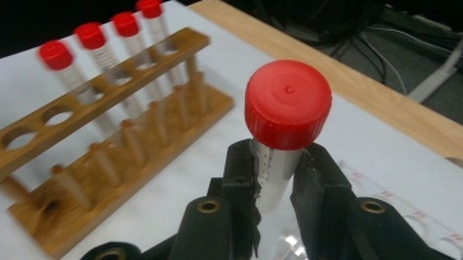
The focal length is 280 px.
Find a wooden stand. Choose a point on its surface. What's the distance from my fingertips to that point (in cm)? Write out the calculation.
Where the fingertips would meet: at (268, 165), depth ≈ 11.2 cm
Wooden stand: at (61, 209), depth ≈ 24.2 cm
Forward = object depth - fingertip depth = 24.2 - 11.2 = 13.0 cm
Right of the fingertips ≈ -17.2 cm
Down from the fingertips ≈ 4.7 cm
Total distance = √(forward² + right² + down²) = √(13.0² + (-17.2)² + 4.7²) = 22.1 cm
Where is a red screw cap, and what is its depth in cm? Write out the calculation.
Location: (88, 32)
Opposite edges: (85, 24), (95, 48)
Span in pixels = √((95 - 85)² + (48 - 24)²) = 26 px
Physical span ≈ 1.9 cm
Depth = focal length · physical span / span in pixels = 280 · 1.9 / 26 = 20.5 cm
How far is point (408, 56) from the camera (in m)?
1.557
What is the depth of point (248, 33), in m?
0.504
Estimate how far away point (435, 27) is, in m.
1.747
